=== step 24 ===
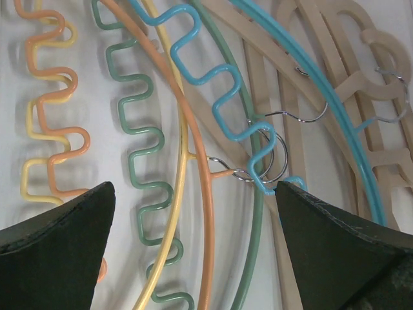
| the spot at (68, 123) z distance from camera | 23 centimeters. |
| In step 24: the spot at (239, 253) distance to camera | 26 centimeters. |
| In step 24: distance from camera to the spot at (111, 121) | 24 centimeters. |
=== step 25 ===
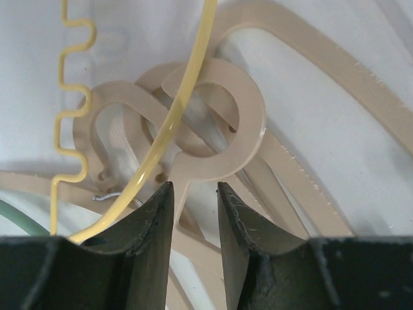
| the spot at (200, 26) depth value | 20 centimeters. |
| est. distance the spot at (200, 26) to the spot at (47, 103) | 15 centimeters. |
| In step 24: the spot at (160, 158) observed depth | 25 centimeters. |
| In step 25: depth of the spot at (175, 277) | 22 centimeters. |
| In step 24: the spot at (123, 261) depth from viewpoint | 23 centimeters. |
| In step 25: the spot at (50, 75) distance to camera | 24 centimeters. |
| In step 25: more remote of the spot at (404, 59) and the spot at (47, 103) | The spot at (47, 103). |
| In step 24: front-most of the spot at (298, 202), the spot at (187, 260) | The spot at (298, 202). |
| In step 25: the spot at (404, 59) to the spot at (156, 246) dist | 19 centimeters. |
